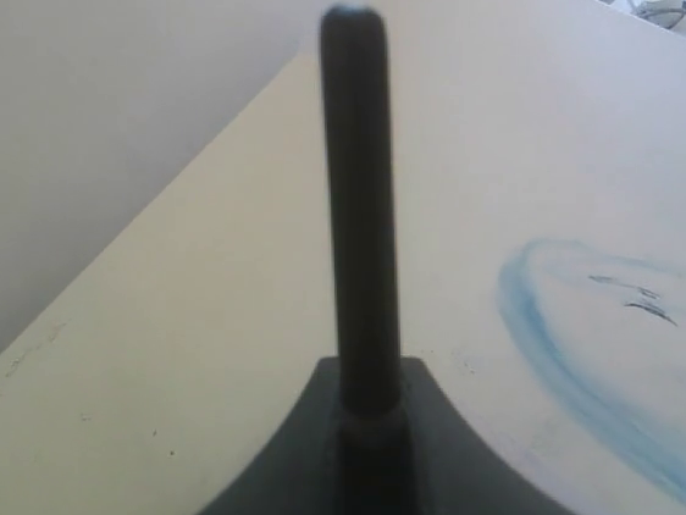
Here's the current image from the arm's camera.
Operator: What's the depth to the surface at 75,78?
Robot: The depth is 50.7 cm.
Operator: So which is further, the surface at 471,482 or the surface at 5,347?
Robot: That would be the surface at 5,347.
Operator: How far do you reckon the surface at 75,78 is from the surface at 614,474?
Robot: roughly 48.4 cm
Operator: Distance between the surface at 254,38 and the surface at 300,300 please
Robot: Looks like 29.5 cm.
